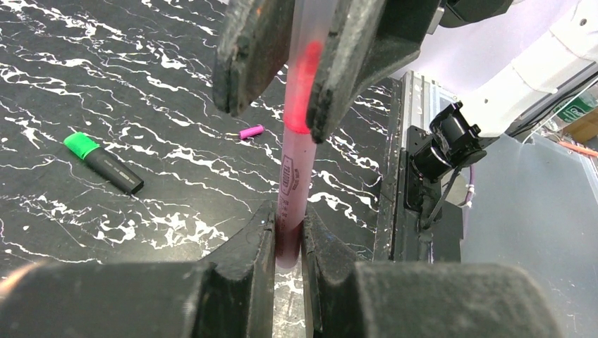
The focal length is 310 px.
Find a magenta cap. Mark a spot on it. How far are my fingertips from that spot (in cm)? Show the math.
Where the fingertips would meet: pixel (288, 208), depth ≈ 14.9 cm
Magenta cap: pixel (254, 130), depth ≈ 48.7 cm
Forward = object depth - fingertip depth = 48.7 - 14.9 = 33.8 cm
Right of the fingertips ≈ -6.0 cm
Down from the fingertips ≈ -8.4 cm
Distance = √(forward² + right² + down²) = √(33.8² + (-6.0)² + (-8.4)²) = 35.3 cm
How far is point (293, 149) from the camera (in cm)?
10.0
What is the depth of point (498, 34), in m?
0.617
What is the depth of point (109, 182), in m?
0.383
